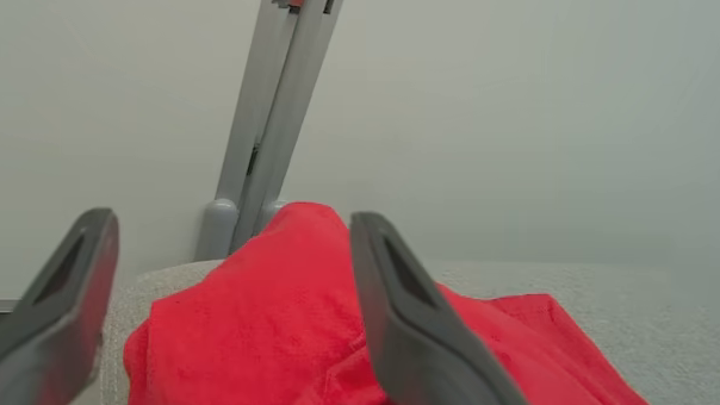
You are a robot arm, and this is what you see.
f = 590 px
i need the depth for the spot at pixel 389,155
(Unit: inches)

Looks like 28.7 in.

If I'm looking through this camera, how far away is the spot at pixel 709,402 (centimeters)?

The camera is 41.3 cm from the spot at pixel 709,402.

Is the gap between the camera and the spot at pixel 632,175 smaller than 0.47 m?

No.

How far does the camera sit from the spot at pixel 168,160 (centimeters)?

60.7 cm, roughly.

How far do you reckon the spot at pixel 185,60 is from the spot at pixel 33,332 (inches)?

Just about 20.7 in.

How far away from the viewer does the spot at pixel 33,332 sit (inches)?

Approximately 2.8 in.

